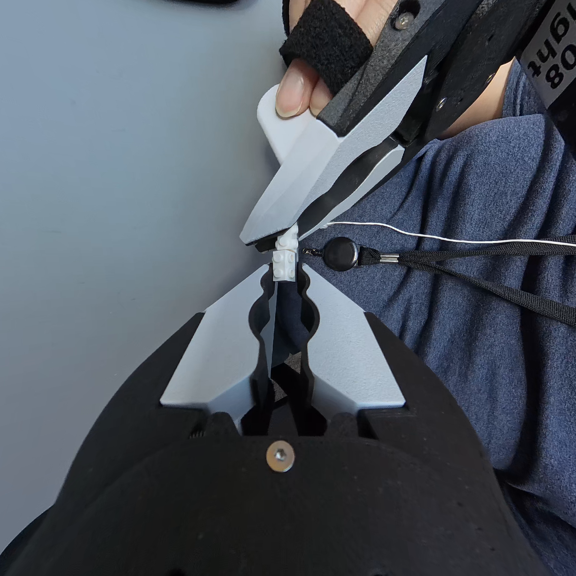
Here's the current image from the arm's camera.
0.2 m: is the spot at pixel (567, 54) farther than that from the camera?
No.
